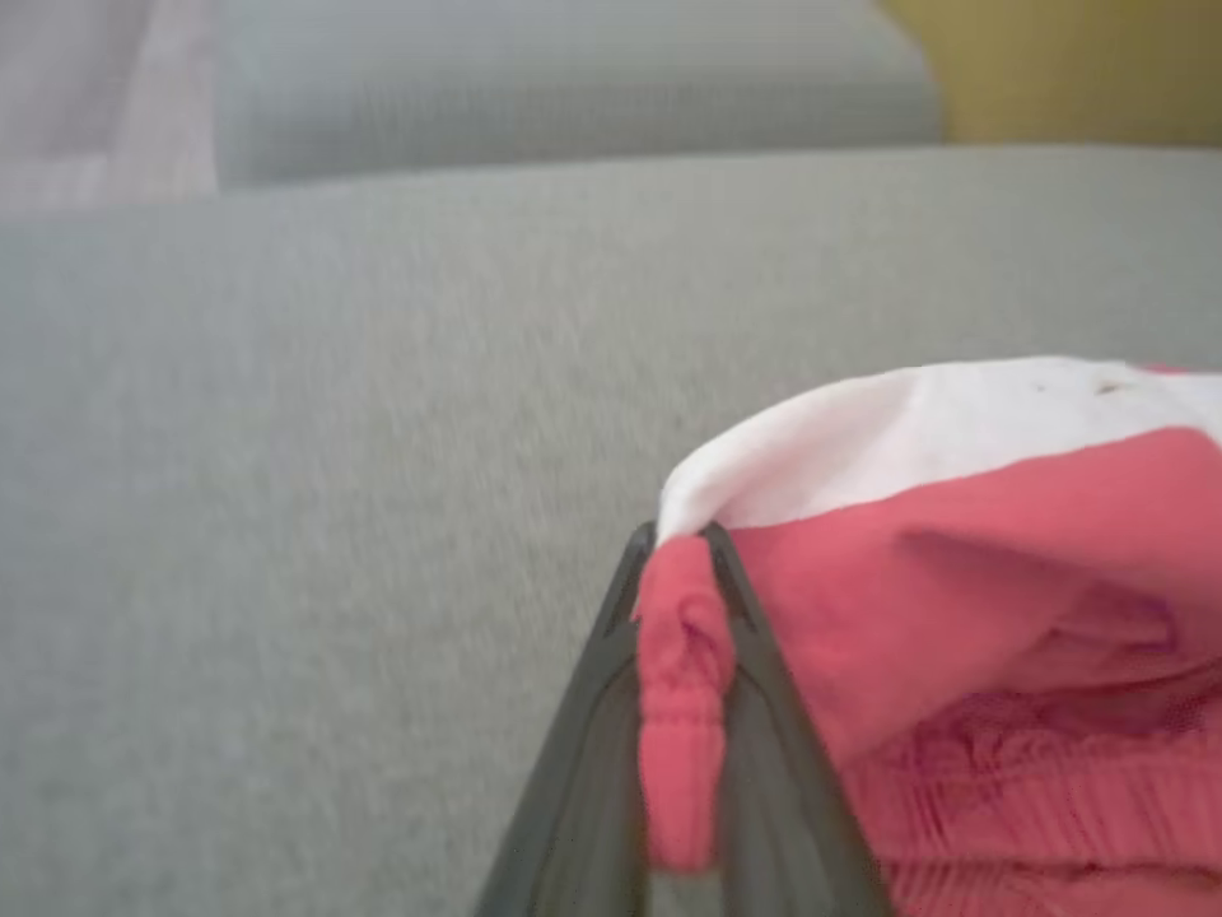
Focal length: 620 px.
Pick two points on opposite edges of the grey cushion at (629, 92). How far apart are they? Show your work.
Real span ≈ 53.6 cm
Endpoints: (218, 92), (936, 92)
Apparent span = 936 − 218 = 718 px
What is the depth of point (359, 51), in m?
0.355
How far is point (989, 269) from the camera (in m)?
0.233
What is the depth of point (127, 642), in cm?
12.1
